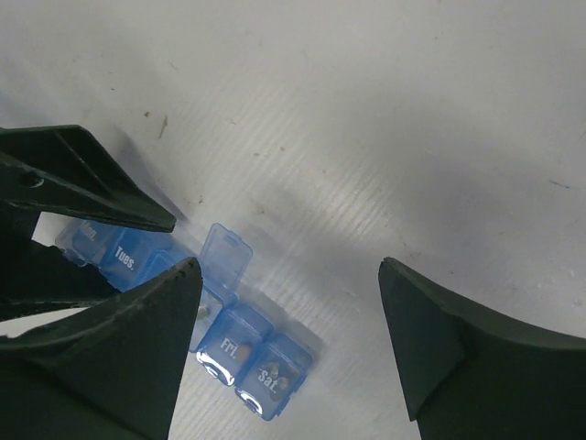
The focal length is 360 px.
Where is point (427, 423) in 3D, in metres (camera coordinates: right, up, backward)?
(0.036, -0.055, -0.097)

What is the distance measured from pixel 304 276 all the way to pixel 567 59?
170 millimetres

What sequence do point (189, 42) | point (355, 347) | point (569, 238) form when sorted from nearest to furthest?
point (569, 238)
point (355, 347)
point (189, 42)

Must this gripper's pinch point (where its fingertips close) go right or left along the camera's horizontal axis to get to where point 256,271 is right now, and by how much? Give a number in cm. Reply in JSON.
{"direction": "left", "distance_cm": 2.1}

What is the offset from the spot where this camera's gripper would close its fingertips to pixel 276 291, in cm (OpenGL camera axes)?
(-0.9, -2.3, -6.4)

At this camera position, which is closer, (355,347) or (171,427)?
(355,347)

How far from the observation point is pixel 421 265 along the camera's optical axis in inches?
7.45

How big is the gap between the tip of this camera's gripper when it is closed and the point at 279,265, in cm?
6.4

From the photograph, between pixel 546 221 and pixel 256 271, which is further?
pixel 256 271

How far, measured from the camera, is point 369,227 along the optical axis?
19.7cm

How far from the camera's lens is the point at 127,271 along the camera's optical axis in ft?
0.71

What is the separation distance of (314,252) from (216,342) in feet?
0.25

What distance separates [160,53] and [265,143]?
0.10 metres

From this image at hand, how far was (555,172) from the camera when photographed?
0.17 metres

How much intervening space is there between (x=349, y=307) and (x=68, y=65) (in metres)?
0.26

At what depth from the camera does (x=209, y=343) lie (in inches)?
7.99

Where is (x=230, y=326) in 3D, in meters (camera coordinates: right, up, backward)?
(-0.036, -0.058, -0.200)

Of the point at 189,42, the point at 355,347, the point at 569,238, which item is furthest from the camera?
the point at 189,42

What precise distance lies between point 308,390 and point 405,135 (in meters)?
0.15

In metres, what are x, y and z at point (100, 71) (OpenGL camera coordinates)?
(-0.138, 0.107, -0.250)

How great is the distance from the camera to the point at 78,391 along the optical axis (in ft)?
0.21

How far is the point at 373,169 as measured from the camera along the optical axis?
19.6cm

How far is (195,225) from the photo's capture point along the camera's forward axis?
0.753 ft

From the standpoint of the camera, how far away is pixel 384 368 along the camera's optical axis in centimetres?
19.6

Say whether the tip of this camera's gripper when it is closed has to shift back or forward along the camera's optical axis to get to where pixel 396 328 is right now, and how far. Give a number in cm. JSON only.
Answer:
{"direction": "back", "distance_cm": 2.4}

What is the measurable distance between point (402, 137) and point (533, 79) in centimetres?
6.6
